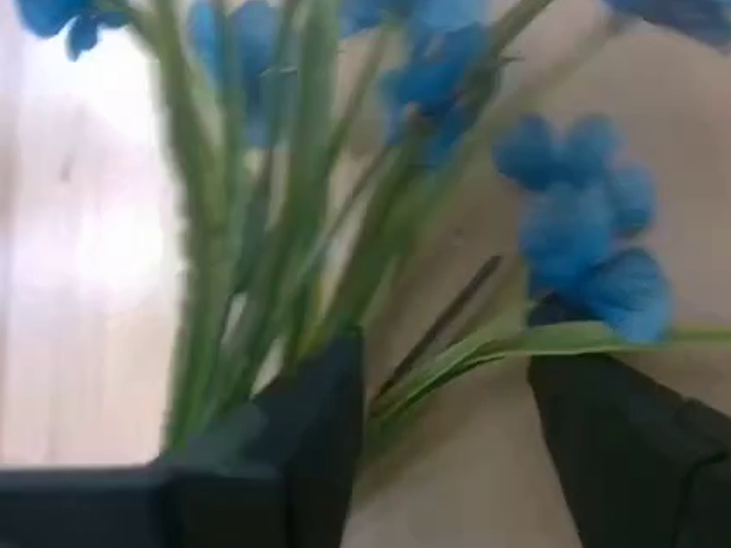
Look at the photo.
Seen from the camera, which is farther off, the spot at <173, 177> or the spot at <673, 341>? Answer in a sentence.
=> The spot at <173, 177>, it's more distant.
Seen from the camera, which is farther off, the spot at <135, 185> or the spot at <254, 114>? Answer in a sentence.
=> The spot at <135, 185>, it's more distant.
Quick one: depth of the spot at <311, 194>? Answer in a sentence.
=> I'd say 0.134 m.
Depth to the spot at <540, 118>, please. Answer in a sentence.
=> It's roughly 0.116 m from the lens.
